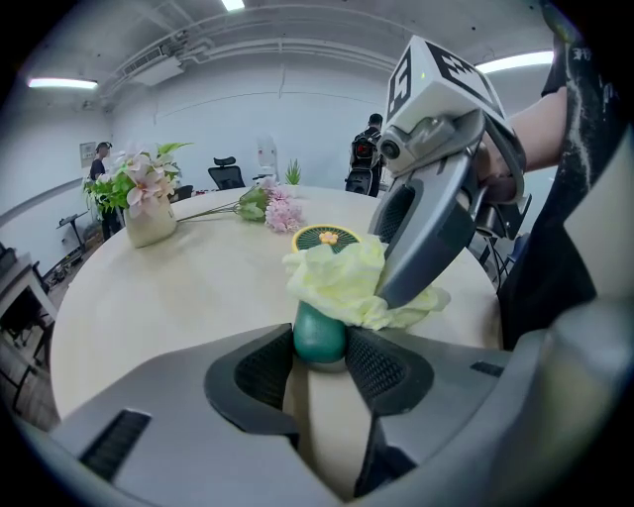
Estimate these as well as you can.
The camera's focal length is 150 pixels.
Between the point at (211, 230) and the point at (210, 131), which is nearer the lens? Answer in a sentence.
Between the point at (211, 230) and the point at (210, 131), the nearer to the camera turns out to be the point at (211, 230).

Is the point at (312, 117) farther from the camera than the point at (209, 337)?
Yep.

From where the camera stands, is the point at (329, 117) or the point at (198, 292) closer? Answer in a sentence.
Comparing the point at (329, 117) and the point at (198, 292), the smaller distance from the camera belongs to the point at (198, 292).

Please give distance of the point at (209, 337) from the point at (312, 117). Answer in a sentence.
The direct distance between the point at (209, 337) and the point at (312, 117) works out to 3.03 m.

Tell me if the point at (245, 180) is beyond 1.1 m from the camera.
Yep.

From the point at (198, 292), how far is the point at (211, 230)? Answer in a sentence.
From the point at (198, 292) to the point at (211, 230) it is 0.18 m.

